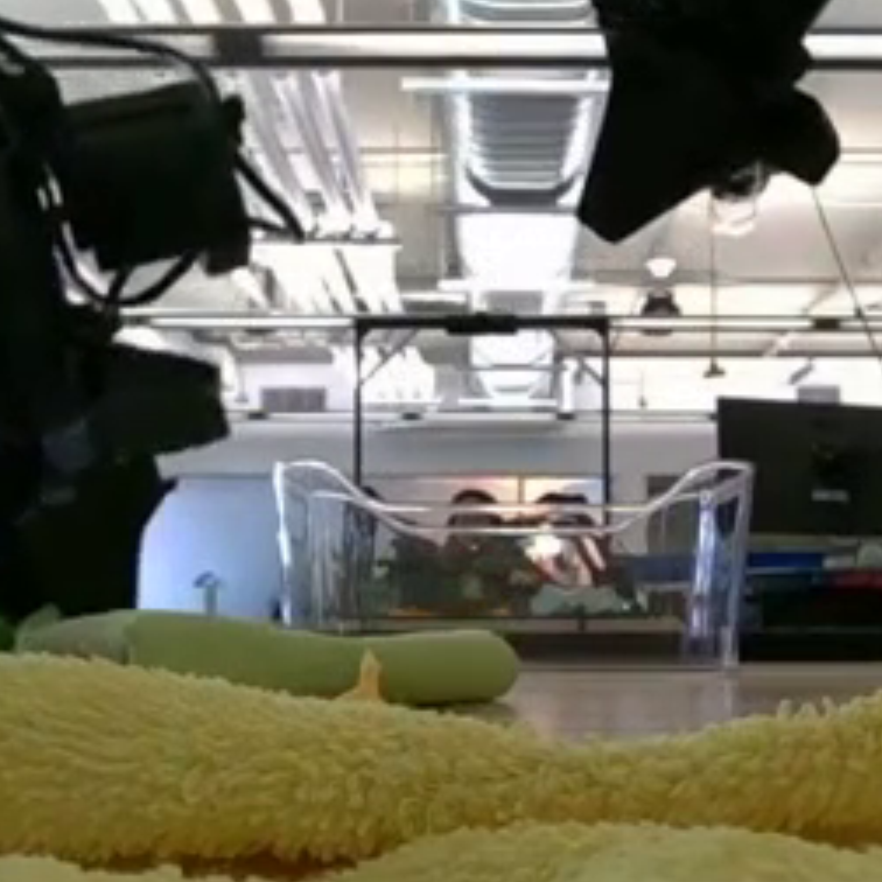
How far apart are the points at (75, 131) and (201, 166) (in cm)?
4.9
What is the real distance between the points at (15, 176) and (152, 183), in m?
0.05
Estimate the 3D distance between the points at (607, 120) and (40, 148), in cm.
22.1
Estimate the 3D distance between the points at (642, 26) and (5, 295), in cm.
25.8
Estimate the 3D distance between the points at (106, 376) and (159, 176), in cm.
7.9
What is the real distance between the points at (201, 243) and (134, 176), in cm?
3.7
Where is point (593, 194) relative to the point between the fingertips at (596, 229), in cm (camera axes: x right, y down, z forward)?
-0.2, -1.1, -1.2
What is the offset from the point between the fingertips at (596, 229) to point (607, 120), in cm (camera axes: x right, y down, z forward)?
0.3, -3.9, -1.9
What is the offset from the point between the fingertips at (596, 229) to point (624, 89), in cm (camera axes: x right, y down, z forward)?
0.9, -5.0, -2.5
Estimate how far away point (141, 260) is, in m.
0.46
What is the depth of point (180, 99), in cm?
46.3
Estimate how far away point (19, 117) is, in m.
0.43
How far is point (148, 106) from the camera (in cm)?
46.0
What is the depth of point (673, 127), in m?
0.44
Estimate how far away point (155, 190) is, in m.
0.44
